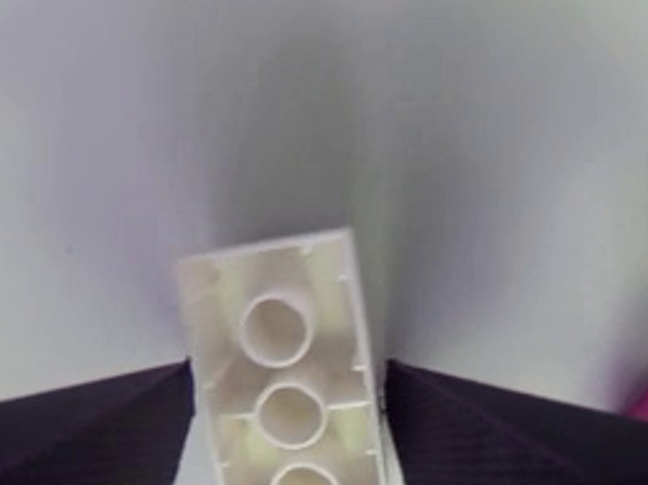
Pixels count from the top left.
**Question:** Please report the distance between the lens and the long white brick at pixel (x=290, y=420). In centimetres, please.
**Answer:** 12.6cm

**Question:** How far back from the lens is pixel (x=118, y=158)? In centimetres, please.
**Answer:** 12.2cm

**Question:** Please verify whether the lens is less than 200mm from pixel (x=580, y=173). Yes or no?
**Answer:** yes

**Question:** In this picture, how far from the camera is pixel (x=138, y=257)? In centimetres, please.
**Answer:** 12.3cm

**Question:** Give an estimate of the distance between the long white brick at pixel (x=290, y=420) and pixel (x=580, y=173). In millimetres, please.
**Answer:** 83mm

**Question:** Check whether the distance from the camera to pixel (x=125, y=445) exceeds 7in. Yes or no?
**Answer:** no

